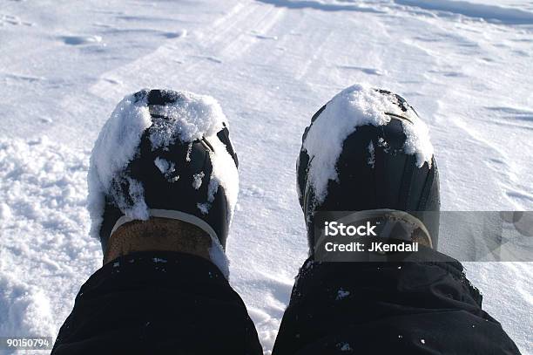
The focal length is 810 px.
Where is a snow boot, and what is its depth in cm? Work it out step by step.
Position in the image: (164, 165)
Opposite edges: (89, 186), (232, 146)
Apparent size = sqrt((232 - 89)**2 + (186 - 146)**2) = 148 px
Physical size ~ 13.5 cm
Depth = focal length * physical size / apparent size = 810 * 13.5 / 148 = 73.9 cm
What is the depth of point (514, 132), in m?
1.03
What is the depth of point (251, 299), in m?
0.75
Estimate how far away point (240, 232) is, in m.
0.83
